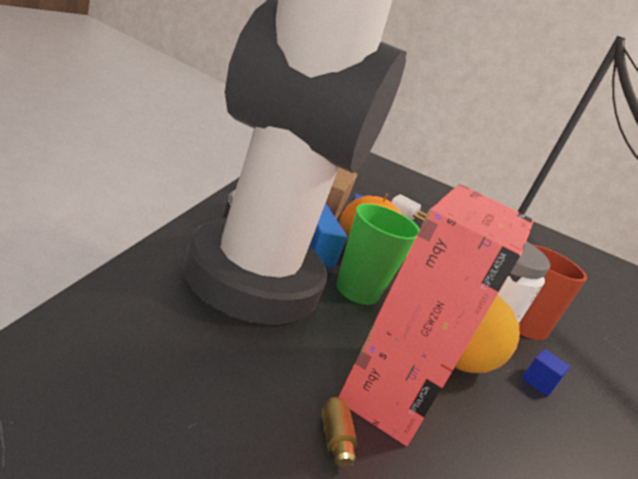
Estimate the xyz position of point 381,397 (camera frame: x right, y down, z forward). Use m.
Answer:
(0.047, 0.118, 0.393)

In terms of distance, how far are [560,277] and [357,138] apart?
1.065 feet

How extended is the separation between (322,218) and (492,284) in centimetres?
28.8

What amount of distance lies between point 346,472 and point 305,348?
0.122 meters

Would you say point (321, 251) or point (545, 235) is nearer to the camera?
point (321, 251)

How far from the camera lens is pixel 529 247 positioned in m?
0.564

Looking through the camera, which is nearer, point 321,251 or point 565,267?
point 321,251

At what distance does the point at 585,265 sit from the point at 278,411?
0.721 meters

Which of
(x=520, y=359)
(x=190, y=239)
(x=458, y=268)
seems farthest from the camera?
(x=520, y=359)

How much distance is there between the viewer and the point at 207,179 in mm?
2274

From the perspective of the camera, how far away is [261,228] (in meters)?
0.448

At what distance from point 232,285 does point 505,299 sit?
0.907 ft

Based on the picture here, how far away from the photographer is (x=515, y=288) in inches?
20.66

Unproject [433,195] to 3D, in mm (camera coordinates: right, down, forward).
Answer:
(209, -81, 963)

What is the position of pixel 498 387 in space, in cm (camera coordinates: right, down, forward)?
(17.2, 14.2, 50.3)

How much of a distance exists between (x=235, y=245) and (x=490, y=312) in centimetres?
23.5

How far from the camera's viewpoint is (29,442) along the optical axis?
300mm

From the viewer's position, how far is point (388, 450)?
38.6 cm

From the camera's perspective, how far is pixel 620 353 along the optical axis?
0.656m

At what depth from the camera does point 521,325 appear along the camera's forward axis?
0.607 m

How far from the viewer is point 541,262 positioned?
1.759 feet

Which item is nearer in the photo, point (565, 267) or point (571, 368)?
point (571, 368)

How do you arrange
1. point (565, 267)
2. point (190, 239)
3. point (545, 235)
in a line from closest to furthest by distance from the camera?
point (190, 239) < point (565, 267) < point (545, 235)
